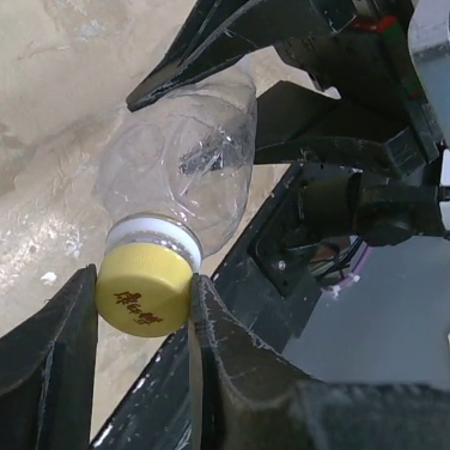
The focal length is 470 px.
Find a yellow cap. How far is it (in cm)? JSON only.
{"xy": [145, 278], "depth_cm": 13.0}
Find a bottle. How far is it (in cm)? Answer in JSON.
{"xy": [177, 164], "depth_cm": 16.0}
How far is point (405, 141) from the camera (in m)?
0.18
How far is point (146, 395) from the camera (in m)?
0.36
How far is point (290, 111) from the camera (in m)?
0.23
